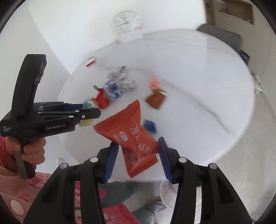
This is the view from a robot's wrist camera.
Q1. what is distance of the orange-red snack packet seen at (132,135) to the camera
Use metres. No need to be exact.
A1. ~0.11 metres

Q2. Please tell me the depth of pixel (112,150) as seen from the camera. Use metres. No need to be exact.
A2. ~0.09 metres

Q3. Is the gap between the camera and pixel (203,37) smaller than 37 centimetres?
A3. no

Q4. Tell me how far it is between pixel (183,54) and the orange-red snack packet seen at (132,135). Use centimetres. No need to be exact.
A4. ~50 centimetres

